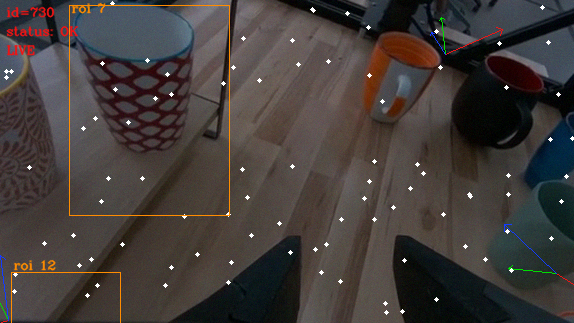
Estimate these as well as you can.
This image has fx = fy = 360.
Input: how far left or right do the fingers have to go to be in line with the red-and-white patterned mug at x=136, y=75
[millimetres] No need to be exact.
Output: Left 144 millimetres.
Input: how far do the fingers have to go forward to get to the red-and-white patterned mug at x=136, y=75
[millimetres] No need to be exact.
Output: 177 millimetres.
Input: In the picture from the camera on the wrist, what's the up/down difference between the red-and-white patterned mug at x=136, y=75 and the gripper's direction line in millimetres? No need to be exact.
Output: Up 43 millimetres.
